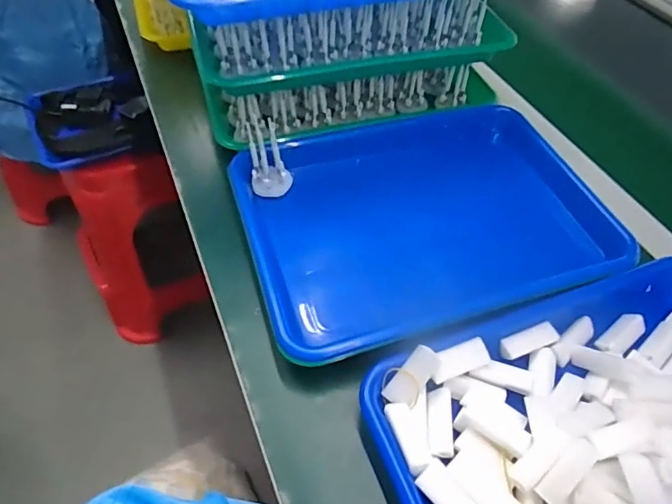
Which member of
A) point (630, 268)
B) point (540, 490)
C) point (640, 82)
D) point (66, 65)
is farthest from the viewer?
point (640, 82)

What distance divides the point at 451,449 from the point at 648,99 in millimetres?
1998

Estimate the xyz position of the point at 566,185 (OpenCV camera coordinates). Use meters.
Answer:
(0.232, -0.067, 0.478)

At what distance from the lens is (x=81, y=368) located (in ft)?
3.70

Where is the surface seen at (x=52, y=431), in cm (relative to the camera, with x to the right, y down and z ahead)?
(-59.3, 37.8, 109.0)

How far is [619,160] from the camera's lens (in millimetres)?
1994

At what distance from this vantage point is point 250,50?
0.48 meters

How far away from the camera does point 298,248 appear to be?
47.3 centimetres

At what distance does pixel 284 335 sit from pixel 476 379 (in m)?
0.15

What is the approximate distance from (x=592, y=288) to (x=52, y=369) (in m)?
1.10

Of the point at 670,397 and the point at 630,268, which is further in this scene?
the point at 630,268

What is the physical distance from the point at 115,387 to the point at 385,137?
93.9 cm

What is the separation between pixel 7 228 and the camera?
1426 millimetres

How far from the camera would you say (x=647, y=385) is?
1.128ft

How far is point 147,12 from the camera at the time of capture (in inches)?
27.46

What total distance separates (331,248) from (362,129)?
0.486 feet

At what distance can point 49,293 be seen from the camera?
1.19 metres

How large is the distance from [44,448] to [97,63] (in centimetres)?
83.3

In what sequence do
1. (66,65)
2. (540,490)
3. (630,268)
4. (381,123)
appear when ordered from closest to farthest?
(540,490) < (630,268) < (381,123) < (66,65)

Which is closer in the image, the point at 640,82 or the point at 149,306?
the point at 149,306

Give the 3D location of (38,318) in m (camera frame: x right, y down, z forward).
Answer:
(-0.662, 0.149, 1.161)

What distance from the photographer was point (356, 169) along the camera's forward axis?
53.0cm

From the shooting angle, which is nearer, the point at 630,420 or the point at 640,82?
the point at 630,420
